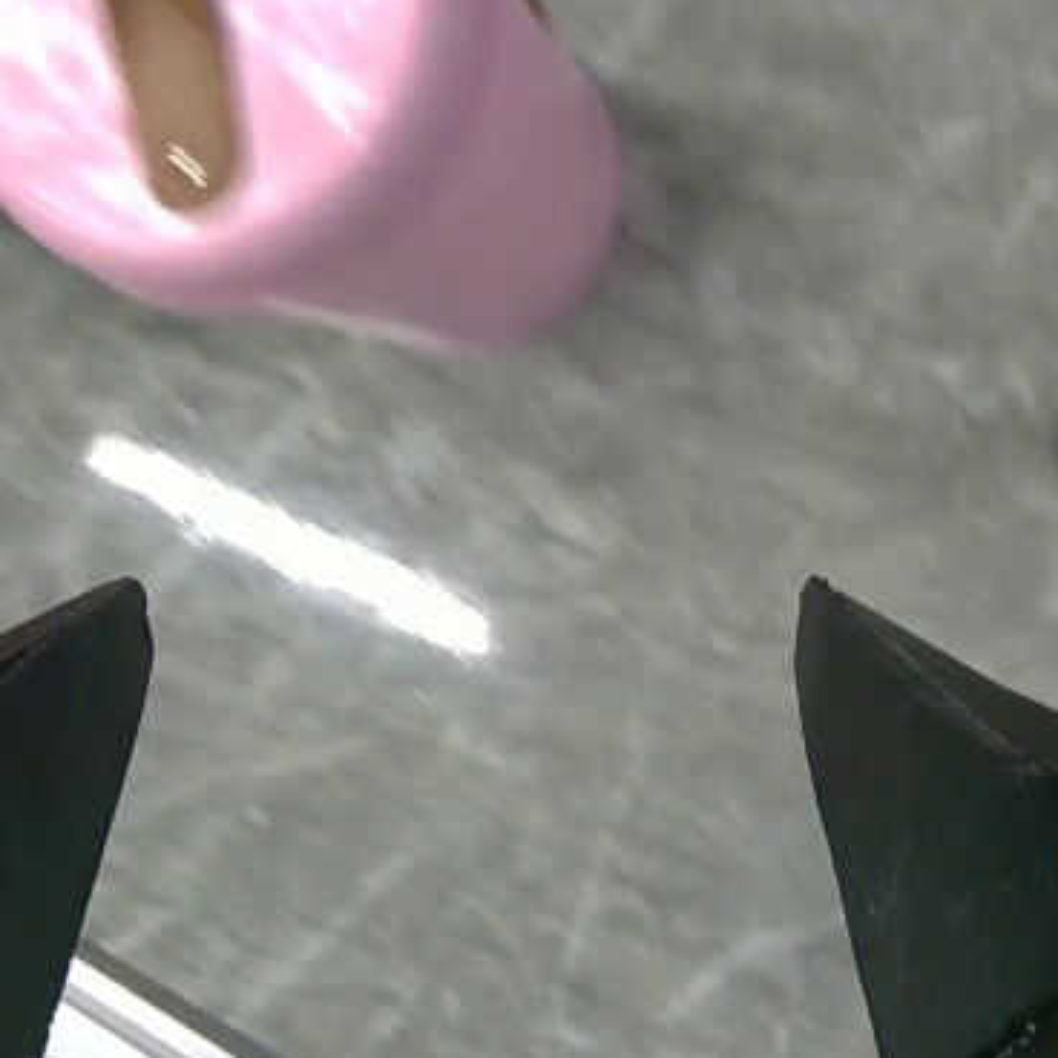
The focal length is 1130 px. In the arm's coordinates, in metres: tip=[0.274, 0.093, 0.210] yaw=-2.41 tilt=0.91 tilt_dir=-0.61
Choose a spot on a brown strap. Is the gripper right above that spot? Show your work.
Brown strap: pixel (168, 30)
Going straight down, the gripper lands at: (685, 534)
Error right in the image ≈ -0.065 m
Error up in the image ≈ 0.096 m
Image right, in the arm's axes = (cos(yaw), sin(yaw)) = (cos(-2.41), sin(-2.41)) = (-0.744, -0.668)
Image up, in the arm's axes = (-sin(yaw), cos(yaw)) = (0.668, -0.744)
Move = error right × image right + error up × image up = -0.065 × (-0.744, -0.668) + 0.096 × (0.668, -0.744) = (0.112, -0.028) m
New position = tip + move = (0.274, 0.093) + (0.112, -0.028) = (0.386, 0.065) m
Length of the move = √(0.112² + (-0.028)²) = 0.115 m
Lined up (within 0.02 m)? 0.115 ≥ 0.02, so no
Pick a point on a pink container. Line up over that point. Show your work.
Pink container: pixel (421, 191)
Going straight down, the gripper lands at: (685, 534)
Error right in the image ≈ -0.028 m
Error up in the image ≈ 0.071 m
Image right, in the arm's axes = (cos(yaw), sin(yaw)) = (cos(-2.41), sin(-2.41)) = (-0.744, -0.668)
Image up, in the arm's axes = (-sin(yaw), cos(yaw)) = (0.668, -0.744)
Move = error right × image right + error up × image up = -0.028 × (-0.744, -0.668) + 0.071 × (0.668, -0.744) = (0.068, -0.034) m
New position = tip + move = (0.274, 0.093) + (0.068, -0.034) = (0.342, 0.059) m
Length of the move = √(0.068² + (-0.034)²) = 0.076 m
Already lined up (within 0.02 m)? 0.076 ≥ 0.02, so no
